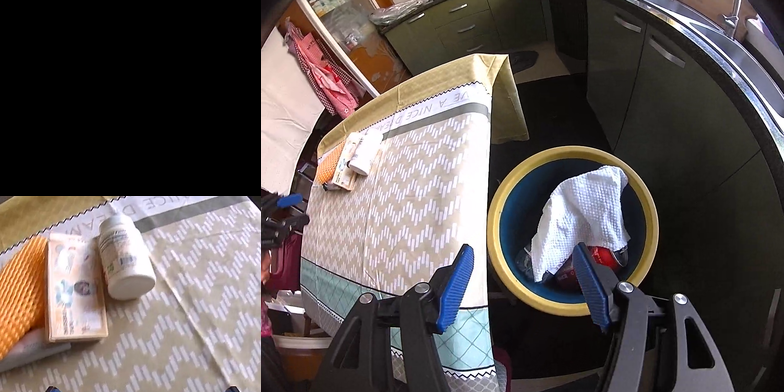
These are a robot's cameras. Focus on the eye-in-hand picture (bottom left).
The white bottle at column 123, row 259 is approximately 4.5 cm in width.
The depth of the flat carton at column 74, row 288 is 21.1 cm.
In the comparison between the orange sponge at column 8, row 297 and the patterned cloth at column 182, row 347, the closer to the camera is the orange sponge.
